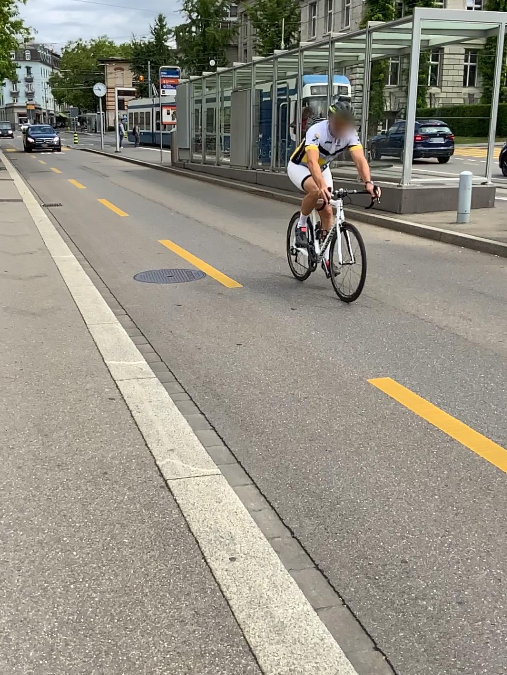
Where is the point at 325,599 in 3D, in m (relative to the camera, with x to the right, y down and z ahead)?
(0.24, 0.86, 2.52)

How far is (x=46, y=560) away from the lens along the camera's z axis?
8.11 feet

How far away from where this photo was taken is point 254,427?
3920mm

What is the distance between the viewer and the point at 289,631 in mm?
2203

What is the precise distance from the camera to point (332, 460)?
3540mm

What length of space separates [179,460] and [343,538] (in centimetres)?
80

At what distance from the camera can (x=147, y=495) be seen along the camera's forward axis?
296 centimetres

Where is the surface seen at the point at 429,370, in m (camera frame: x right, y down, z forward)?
(1.09, 0.21, 4.76)

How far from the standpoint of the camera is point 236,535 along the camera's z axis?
2721 mm

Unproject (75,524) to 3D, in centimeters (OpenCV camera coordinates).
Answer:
(-64, 67, 270)

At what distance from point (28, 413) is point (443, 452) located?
6.56ft

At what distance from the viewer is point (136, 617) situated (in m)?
2.22

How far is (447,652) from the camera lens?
2.27 meters

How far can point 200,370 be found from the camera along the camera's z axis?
4.73 m
